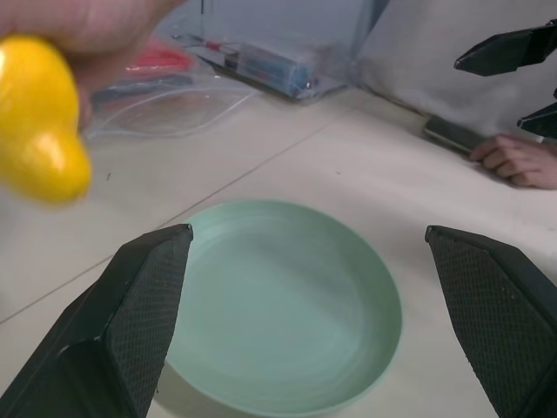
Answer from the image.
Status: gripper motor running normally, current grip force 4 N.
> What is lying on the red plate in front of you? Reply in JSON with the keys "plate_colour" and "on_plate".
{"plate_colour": "pale green, not red", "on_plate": null}
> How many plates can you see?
Just one
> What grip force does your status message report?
The status message reports a grip force of 4 N.
> Tell me: the spot at (327, 266) or the fruit seen at (39, 131), which is nearer the camera?
The fruit seen at (39, 131)
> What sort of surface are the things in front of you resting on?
They are resting on a pale, off-white tabletop with a thin seam running across it.
> How far would I have to move to get from the spot at (416, 145) to the fruit seen at (39, 131) in a straight line (centimeters)? A rough figure will do.
56 cm
